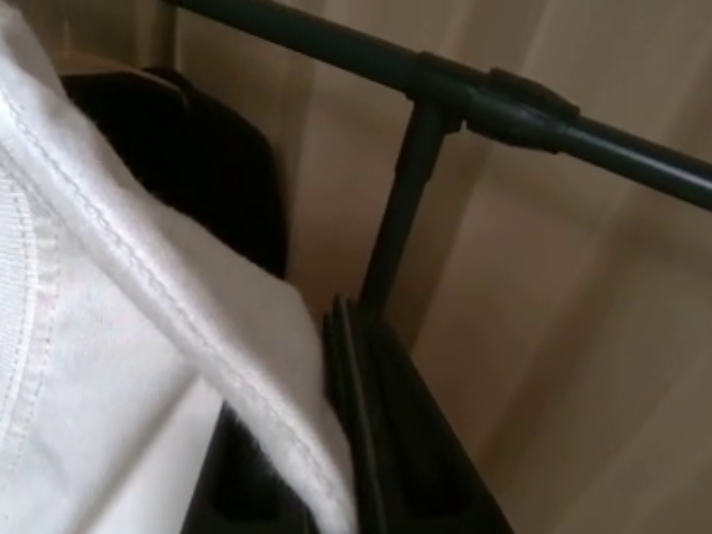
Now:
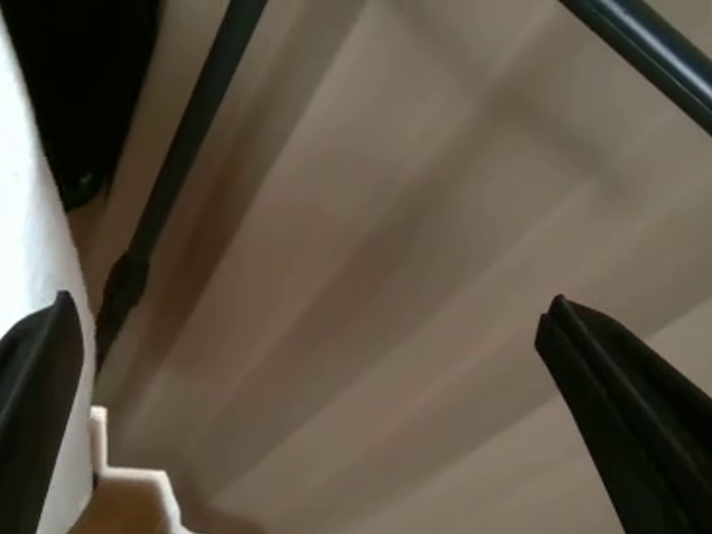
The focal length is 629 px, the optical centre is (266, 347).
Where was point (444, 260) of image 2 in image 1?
[610, 398]
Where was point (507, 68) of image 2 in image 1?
[625, 220]
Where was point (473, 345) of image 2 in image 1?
[667, 476]
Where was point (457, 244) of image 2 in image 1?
[621, 382]
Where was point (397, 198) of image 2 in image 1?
[546, 350]
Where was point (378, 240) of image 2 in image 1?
[536, 391]
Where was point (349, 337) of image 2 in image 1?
[528, 486]
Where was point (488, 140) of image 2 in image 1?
[625, 284]
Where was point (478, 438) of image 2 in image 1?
out of view
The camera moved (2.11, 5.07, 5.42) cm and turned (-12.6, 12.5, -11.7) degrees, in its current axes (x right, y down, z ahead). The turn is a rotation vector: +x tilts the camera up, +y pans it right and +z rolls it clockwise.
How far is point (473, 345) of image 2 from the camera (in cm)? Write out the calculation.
Same point in image 1: (667, 476)
Lens distortion: too large to triangulate
Estimated depth ≈ 67.4 cm
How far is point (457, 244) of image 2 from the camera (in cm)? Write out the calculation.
Same point in image 1: (621, 382)
Lens distortion: small
With the camera's turn undone = (621, 382) rotated by (12.6, -12.5, 11.7) degrees = (459, 299)
Parallax in y = 299 - 244 = 55 px
Pixels from centre = 299 - 347 = -48 px
Depth = (focal length * move down - pixels from centre * move ahead) / parallax = (629 * 5.07 - (-48) * 5.42) / 55 = (3189.03 - (-260.16)) / 55 = 3449.19 / 55 = 62.7 cm
